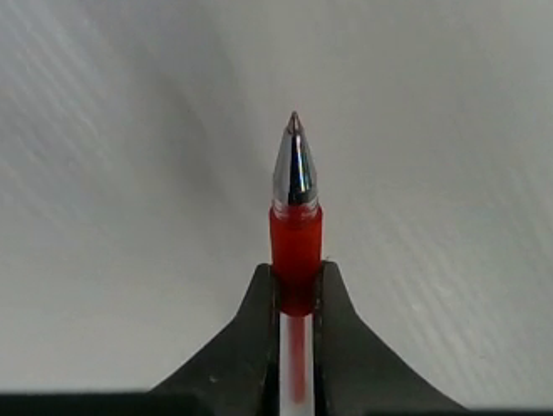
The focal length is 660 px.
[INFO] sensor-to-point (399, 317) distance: 19.3 cm
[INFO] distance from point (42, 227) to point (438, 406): 12.5 cm
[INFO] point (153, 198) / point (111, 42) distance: 4.1 cm
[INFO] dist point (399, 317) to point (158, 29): 10.7 cm
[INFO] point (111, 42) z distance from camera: 14.1 cm
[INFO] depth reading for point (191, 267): 17.9 cm
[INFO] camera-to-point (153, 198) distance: 16.5 cm
